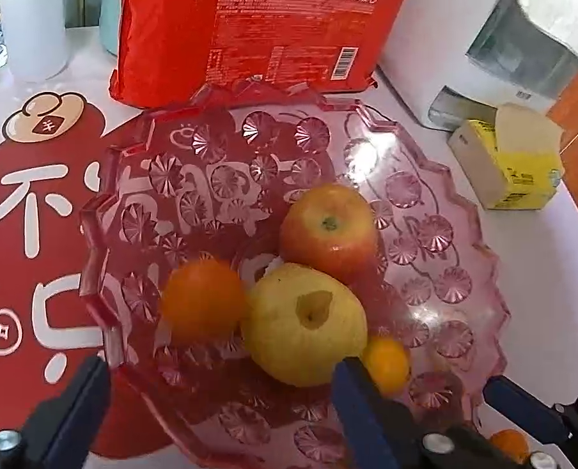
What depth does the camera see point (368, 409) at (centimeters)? 8.9 centimetres.
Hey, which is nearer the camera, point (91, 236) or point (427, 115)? Point (91, 236).
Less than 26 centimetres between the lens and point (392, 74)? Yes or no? No.
